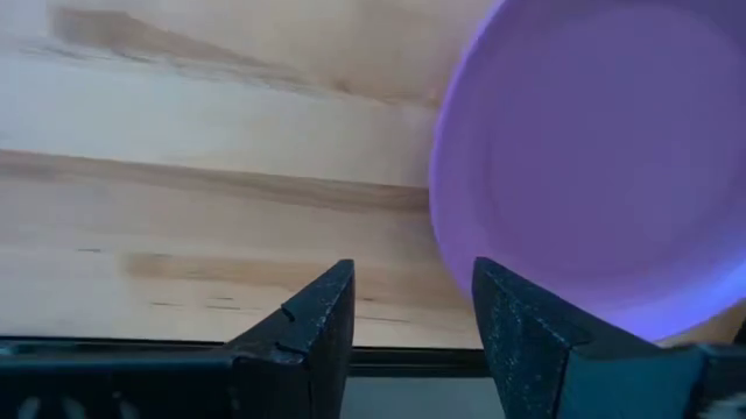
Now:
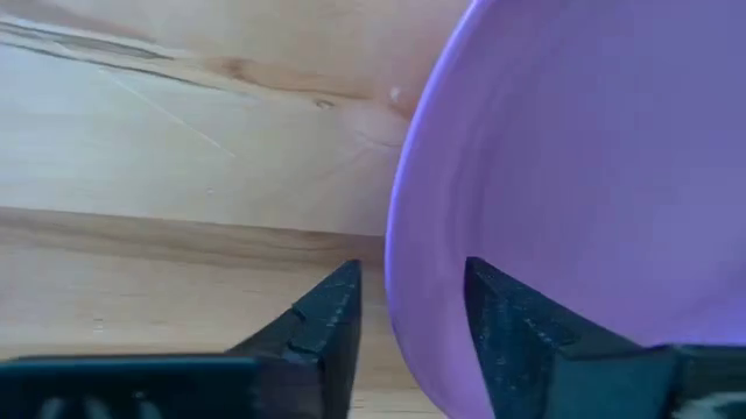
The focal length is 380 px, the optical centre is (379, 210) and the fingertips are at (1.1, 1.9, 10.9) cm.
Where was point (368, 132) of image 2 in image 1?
[417, 119]
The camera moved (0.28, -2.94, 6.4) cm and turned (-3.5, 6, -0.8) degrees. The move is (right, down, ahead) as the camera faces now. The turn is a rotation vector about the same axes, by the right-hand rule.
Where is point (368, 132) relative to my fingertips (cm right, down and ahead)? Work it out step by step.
Match in image 1: (417, 119)
Lens distortion: small
With the camera's turn undone = (417, 119) rotated by (3.5, -6, 0.8) degrees = (379, 95)
Shift in y = 95 - 132 = -37 px
Pixels from centre = 95 - 210 = -115 px
Depth = (focal length * move down - pixels from centre * move ahead) / shift = (380 * (-2.94) - (-115) * 6.4) / (-37) = (-1117.2 - (-736)) / (-37) = -381.2 / (-37) = 10.3 cm
Right of the camera = (x - centre x) * depth / focal length = (368 - 379) * 10.3 / 380 = -0.3 cm
Down from the camera = (y - centre y) * depth / focal length = (132 - 210) * 10.3 / 380 = -2.1 cm
Offset = (right, down, depth) - fingertips = (-0.3, -2.1, 10.3) - (1.1, 1.9, 10.9) = (-1.4, -4.0, -0.6) cm
If I closed now, would that point be between the fingertips? no
